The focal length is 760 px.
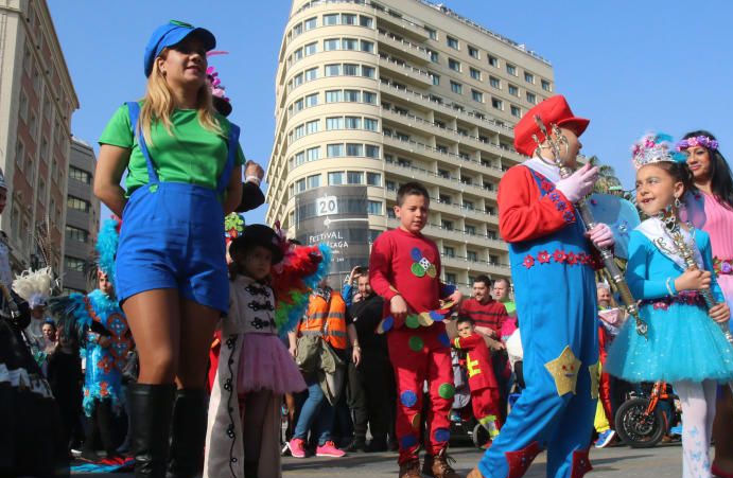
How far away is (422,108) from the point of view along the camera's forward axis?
75.0m

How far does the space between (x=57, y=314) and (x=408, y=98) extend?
226ft

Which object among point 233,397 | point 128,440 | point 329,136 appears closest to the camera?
point 233,397

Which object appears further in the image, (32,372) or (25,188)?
(25,188)

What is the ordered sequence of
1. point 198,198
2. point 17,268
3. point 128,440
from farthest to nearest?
point 17,268 → point 128,440 → point 198,198

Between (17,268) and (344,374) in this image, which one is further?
(17,268)

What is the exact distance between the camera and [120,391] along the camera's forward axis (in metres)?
6.19

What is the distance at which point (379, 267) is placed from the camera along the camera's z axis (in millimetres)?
4863

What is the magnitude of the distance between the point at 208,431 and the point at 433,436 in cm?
150

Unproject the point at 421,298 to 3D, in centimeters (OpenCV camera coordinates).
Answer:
(35, 38, 480)

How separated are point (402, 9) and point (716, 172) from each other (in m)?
75.1

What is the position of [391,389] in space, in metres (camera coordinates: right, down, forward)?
(0.30, 1.75, 8.80)

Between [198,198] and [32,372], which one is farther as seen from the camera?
[32,372]

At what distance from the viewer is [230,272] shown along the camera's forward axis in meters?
4.47

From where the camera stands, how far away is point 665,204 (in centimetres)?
396

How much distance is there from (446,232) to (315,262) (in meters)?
66.9

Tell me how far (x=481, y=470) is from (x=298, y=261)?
2082 mm

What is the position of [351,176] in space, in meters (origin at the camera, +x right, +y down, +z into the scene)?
(-1.33, -5.59, 67.66)

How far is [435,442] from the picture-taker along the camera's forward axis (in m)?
4.78

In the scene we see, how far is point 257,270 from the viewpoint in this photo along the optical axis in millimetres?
4463

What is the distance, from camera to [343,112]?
6932cm

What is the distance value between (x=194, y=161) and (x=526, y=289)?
1.55 meters

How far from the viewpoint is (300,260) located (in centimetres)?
487
